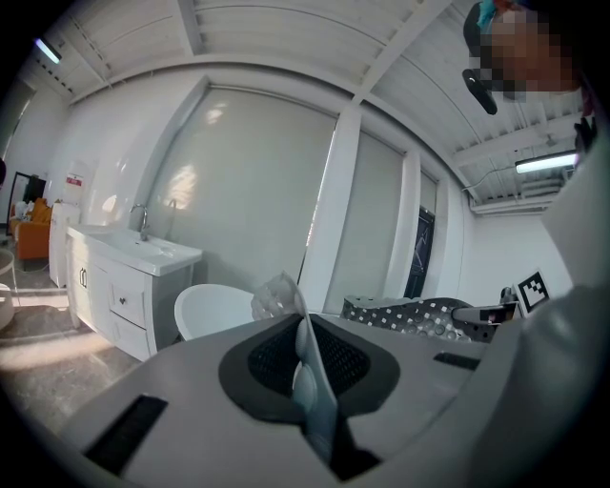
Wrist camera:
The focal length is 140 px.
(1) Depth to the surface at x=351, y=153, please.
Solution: about 1.23 meters
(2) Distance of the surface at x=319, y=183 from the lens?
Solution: about 1.28 meters
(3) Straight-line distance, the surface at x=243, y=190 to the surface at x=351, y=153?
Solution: about 1.05 meters
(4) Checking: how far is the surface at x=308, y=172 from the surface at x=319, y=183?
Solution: about 0.15 meters
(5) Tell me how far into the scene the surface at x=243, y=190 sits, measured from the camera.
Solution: about 1.11 meters
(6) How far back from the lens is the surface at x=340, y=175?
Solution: about 1.20 meters
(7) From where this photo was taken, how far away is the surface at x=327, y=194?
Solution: about 1.17 meters
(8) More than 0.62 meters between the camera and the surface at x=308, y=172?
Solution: yes
